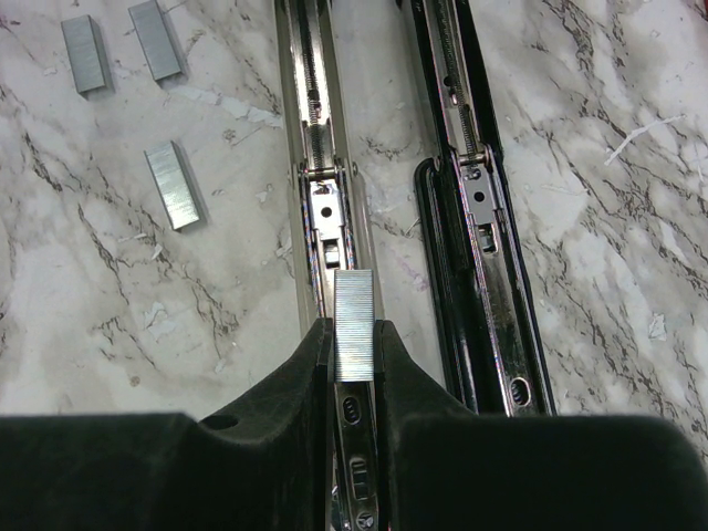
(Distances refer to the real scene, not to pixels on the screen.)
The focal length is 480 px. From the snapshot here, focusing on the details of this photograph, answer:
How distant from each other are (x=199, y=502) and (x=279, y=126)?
0.185m

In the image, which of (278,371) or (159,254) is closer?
(278,371)

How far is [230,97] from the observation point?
0.211 meters

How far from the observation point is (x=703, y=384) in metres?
0.189

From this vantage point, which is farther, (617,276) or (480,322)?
(617,276)

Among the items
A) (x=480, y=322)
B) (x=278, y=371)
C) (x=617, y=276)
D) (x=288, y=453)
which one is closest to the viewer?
(x=288, y=453)

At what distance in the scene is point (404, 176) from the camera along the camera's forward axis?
204 mm

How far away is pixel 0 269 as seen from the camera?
0.206m

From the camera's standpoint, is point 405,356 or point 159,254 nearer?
point 405,356

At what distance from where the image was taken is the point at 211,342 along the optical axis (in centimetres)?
19.9

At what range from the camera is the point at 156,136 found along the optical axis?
21.0 cm

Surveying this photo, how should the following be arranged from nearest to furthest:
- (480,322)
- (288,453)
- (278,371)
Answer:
1. (288,453)
2. (278,371)
3. (480,322)

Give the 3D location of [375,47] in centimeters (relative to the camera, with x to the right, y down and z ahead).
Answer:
(1.0, -9.6, 21.1)

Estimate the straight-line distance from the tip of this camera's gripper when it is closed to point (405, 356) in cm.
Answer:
4.1

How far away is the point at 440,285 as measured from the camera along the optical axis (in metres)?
0.189

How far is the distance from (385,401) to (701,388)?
17.5 cm

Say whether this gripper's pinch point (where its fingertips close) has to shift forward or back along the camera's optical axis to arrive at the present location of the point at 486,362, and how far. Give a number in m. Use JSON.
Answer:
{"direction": "forward", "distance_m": 0.020}

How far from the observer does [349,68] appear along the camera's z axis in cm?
21.0

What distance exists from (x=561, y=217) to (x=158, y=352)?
177mm

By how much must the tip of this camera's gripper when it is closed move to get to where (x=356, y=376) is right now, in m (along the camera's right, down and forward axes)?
(-0.001, 0.015, 0.000)

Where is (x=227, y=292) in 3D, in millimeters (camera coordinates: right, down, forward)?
(-52, 11, 201)

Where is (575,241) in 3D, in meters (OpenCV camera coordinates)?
(0.093, -0.010, 0.197)

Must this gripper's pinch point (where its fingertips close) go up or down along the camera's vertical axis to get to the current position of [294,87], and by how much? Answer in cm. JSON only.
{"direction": "up", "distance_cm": 8.8}

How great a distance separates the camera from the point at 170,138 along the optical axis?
0.688ft

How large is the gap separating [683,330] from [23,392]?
0.273 meters

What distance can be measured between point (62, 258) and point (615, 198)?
23.5 cm

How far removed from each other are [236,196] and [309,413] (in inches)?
5.56
